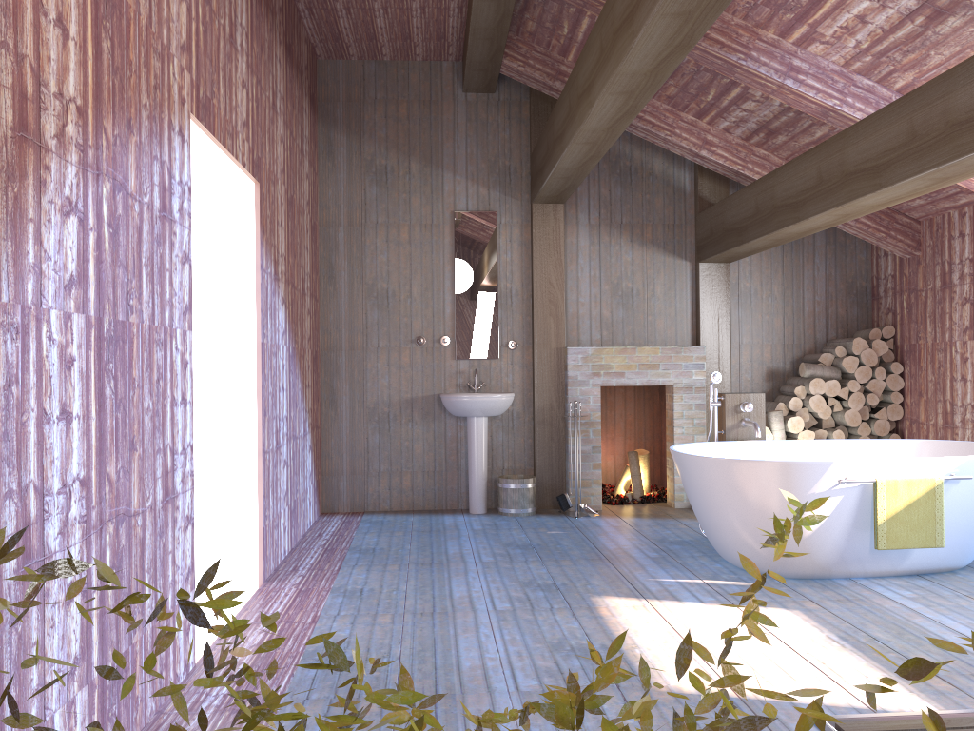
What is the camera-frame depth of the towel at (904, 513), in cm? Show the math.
Edge pixels: (909, 478), (909, 549)
Real span across the view ~ 35.6 cm
Span in pixels = 549 - 478 = 71 px
Focal length ~ 840 px
Depth = focal length * real span / span in pixels = 840 * 35.6 / 71 = 421.2 cm
